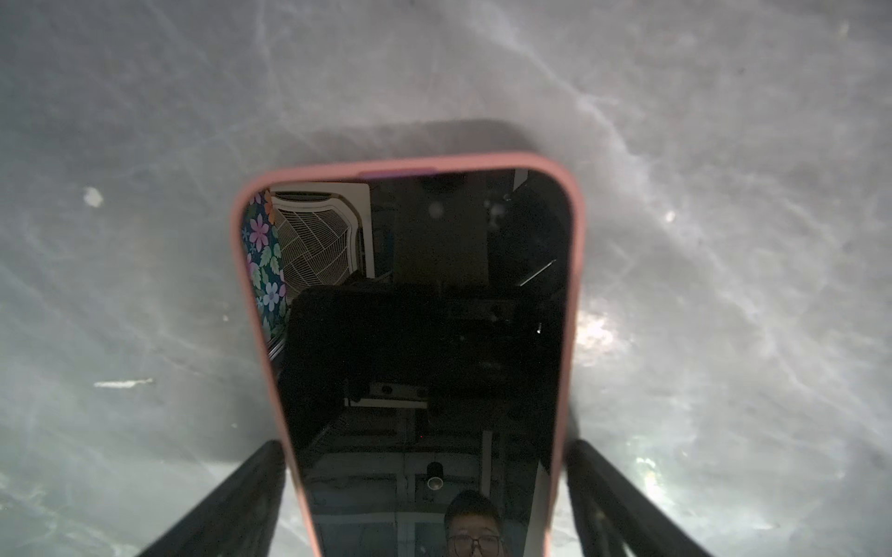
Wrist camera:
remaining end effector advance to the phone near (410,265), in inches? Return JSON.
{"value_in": 0.4}

